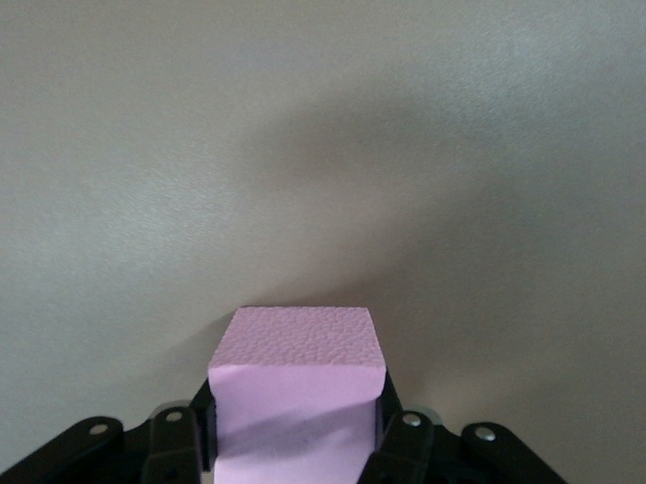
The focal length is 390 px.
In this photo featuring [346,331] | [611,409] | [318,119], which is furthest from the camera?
[611,409]

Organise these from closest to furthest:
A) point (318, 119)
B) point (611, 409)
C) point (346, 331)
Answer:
point (346, 331)
point (318, 119)
point (611, 409)

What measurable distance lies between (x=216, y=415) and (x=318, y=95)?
13.1cm

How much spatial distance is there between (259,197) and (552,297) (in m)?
0.146

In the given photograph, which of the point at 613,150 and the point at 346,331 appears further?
the point at 613,150

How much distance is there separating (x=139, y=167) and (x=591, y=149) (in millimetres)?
201

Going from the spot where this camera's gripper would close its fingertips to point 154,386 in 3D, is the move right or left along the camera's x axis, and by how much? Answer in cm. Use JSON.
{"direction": "left", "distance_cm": 7.0}

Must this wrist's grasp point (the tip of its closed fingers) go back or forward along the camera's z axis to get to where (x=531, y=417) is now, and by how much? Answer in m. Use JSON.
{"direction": "forward", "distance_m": 0.032}

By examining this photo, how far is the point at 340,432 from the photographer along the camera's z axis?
125 mm

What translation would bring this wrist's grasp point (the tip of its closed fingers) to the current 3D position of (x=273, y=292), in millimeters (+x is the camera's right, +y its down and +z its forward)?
(-14, -41, 15)

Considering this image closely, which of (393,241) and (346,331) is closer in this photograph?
(346,331)

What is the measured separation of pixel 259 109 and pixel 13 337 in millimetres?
151

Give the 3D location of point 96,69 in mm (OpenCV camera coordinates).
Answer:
(-95, -73, 159)

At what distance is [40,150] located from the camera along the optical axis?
16.3 centimetres

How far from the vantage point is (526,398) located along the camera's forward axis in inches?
7.67

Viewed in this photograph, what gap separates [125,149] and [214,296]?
7.4 centimetres

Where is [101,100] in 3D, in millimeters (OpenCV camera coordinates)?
(-94, -61, 162)

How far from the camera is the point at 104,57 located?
0.159m

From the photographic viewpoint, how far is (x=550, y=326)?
18.9 centimetres

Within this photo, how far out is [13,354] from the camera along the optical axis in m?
0.177

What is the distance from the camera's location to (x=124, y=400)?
0.183m

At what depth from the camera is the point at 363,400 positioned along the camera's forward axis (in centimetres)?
12.4

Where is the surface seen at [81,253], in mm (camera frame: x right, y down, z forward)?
(-108, 3, 171)

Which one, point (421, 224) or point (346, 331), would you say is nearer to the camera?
point (346, 331)

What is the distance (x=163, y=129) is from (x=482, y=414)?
0.202m

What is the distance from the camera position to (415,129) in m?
0.171

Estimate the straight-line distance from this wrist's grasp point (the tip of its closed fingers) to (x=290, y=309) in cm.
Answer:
3.6
